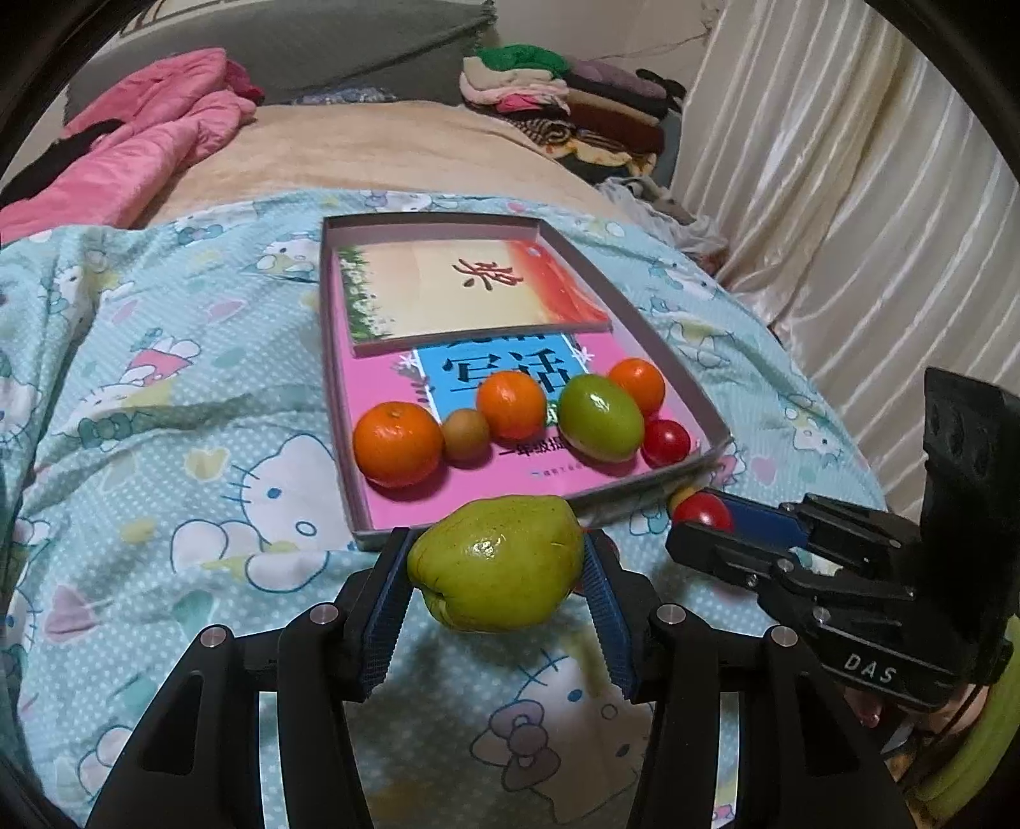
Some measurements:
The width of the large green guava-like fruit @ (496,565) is 1.9 inches.
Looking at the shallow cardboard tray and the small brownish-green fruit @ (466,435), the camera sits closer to the small brownish-green fruit.
